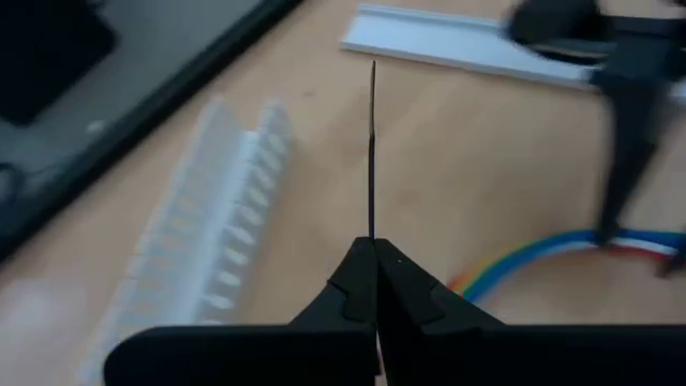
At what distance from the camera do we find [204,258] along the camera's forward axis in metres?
0.247

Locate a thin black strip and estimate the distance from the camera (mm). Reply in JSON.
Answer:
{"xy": [372, 151], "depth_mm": 258}

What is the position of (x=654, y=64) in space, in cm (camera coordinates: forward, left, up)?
(13.7, -12.4, 5.2)

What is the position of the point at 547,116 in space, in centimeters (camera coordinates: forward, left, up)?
(25.3, -14.8, 5.9)

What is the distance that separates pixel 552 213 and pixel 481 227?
0.045 metres

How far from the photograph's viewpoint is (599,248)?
20.5 centimetres

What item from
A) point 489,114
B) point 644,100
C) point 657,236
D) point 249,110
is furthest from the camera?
point 249,110

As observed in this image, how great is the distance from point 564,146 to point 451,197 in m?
0.088

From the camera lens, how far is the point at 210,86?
327 mm

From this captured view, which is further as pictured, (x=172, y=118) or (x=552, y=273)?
(x=172, y=118)

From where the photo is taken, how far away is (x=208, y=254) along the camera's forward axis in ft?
0.813

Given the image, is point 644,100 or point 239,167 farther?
point 239,167

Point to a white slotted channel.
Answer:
[220, 229]

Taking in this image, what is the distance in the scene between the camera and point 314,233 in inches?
9.46

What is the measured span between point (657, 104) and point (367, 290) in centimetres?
15.4

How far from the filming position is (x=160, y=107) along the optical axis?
308mm

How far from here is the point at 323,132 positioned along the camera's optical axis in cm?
28.0

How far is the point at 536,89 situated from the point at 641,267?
0.468ft

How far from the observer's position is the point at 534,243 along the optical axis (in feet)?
0.690
